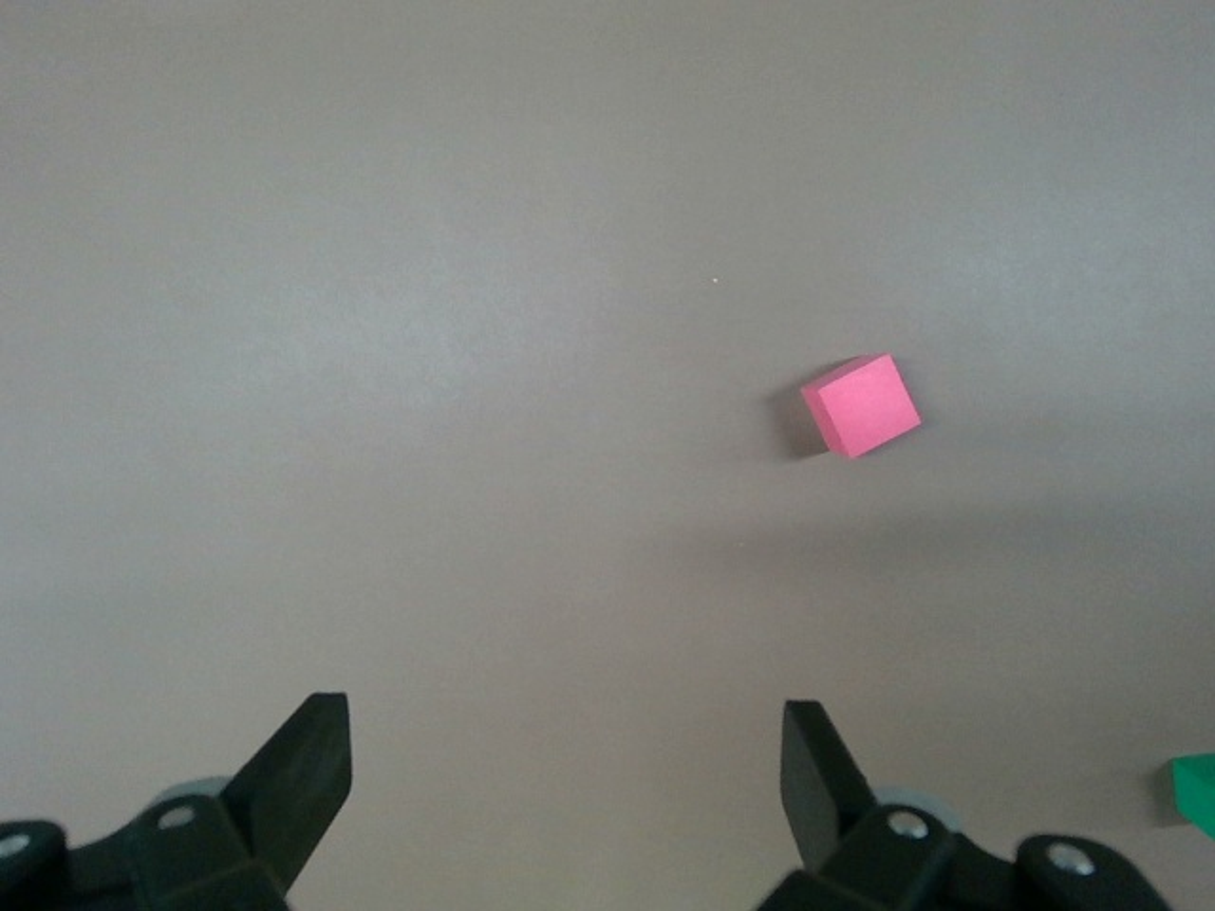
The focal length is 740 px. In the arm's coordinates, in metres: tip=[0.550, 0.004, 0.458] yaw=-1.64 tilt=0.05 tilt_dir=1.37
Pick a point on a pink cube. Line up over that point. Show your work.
Pink cube: pixel (862, 407)
Where the gripper would land: (627, 492)
Error right in the picture ≈ 0.180 m
Error up in the picture ≈ 0.070 m
Picture right, in the arm's axes = (cos(yaw), sin(yaw)) = (cos(-1.64), sin(-1.64)) = (-0.069, -0.998)
Picture up, in the arm's axes = (-sin(yaw), cos(yaw)) = (0.998, -0.069)
Move = error right × picture right + error up × picture up = 0.180 × (-0.069, -0.998) + 0.070 × (0.998, -0.069) = (0.057, -0.184) m
Target = tip + move = (0.550, 0.004) + (0.057, -0.184) = (0.607, -0.180) m
Distance to move = √(0.057² + (-0.184)²) = 0.193 m
Lined up before moving (within 0.02 m)? 0.193 ≥ 0.02, so no
